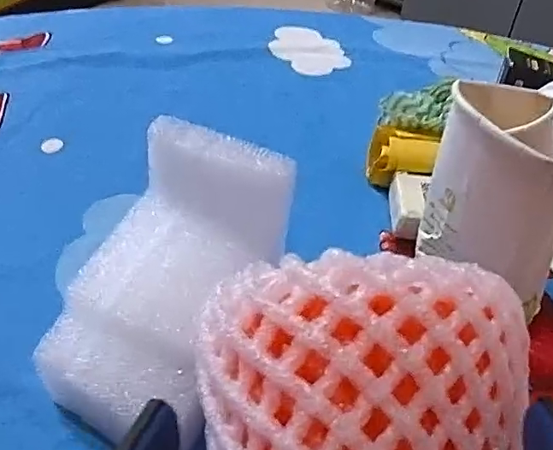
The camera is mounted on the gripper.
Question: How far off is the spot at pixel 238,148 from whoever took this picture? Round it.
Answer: approx. 16cm

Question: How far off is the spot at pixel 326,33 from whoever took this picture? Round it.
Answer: approx. 41cm

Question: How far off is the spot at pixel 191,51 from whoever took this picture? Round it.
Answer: approx. 36cm

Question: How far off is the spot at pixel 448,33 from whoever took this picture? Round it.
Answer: approx. 45cm

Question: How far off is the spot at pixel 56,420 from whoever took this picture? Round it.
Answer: approx. 15cm

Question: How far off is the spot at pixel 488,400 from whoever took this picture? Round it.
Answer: approx. 10cm

